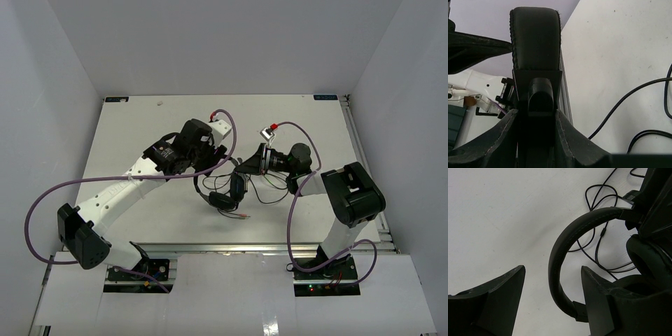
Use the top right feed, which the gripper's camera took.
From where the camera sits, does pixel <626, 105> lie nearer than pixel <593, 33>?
yes
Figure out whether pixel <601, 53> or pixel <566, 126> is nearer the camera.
pixel <566, 126>
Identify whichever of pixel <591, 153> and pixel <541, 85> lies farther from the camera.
pixel <541, 85>
